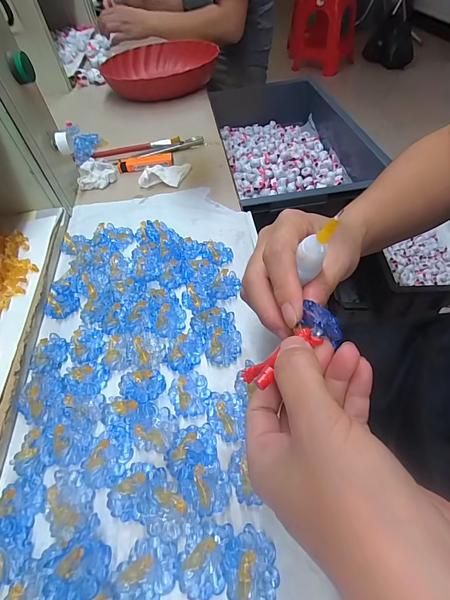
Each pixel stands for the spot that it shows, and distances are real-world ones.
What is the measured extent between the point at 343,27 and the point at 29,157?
2608mm

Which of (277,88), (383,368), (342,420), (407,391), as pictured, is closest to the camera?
(342,420)

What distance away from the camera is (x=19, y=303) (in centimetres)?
29.9

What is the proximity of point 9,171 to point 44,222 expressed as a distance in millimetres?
62

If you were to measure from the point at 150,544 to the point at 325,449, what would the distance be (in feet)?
0.478

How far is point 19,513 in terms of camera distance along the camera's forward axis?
0.206m

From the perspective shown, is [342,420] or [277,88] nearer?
[342,420]

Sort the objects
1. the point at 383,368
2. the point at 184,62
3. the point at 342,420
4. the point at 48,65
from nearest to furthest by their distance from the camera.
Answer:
1. the point at 342,420
2. the point at 383,368
3. the point at 48,65
4. the point at 184,62

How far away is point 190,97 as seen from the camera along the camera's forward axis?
62.8 cm

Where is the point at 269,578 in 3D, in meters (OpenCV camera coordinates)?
(0.024, 0.153, 0.175)

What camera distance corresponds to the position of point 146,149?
503 millimetres

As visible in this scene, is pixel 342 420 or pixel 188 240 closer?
pixel 342 420

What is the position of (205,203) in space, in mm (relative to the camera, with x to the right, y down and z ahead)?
(-24, -121, 399)

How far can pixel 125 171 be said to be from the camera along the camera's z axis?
47.1 cm

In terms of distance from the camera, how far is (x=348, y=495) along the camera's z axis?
3.93 inches

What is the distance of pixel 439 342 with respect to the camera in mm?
305

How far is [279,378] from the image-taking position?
5.34 inches

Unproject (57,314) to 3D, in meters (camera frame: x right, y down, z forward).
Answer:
(-0.160, 0.014, 0.306)

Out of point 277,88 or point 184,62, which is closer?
point 184,62

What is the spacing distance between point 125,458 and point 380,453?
178mm

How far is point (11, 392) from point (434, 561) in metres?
0.274

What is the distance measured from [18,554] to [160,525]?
0.086 m

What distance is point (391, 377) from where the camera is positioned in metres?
0.303
